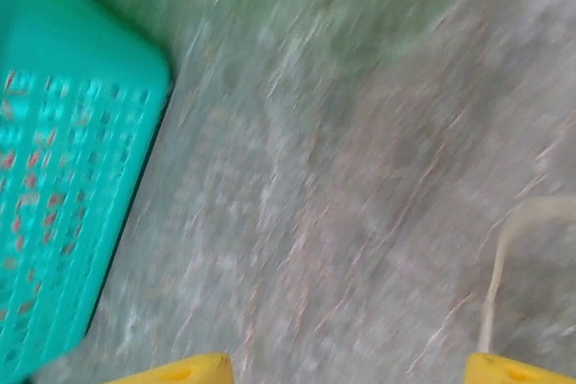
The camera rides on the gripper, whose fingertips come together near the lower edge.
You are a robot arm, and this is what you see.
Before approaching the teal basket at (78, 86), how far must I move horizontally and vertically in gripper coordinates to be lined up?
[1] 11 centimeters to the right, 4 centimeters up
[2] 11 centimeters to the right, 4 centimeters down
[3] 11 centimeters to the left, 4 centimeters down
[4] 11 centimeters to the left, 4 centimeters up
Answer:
4
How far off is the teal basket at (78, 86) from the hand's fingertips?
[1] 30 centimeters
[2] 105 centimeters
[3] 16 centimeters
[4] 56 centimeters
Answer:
3
